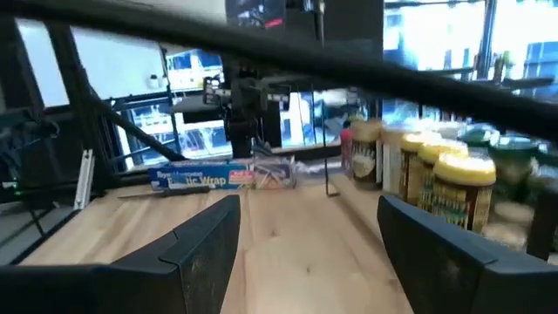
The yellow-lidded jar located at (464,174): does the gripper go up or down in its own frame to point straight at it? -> Down
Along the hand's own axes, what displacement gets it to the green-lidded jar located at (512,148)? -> Right 9.1 in; down 1.5 in; forward 7.3 in
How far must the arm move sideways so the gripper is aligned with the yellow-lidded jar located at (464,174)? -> Right 5.8 in
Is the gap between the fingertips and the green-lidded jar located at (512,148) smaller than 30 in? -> Yes
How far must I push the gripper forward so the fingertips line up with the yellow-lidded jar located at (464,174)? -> 5.2 in
